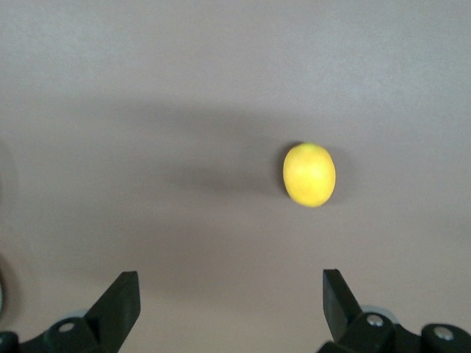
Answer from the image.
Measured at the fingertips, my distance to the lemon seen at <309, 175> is 22.0 cm.
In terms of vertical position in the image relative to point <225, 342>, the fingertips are further up.
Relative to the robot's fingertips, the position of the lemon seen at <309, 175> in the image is higher.
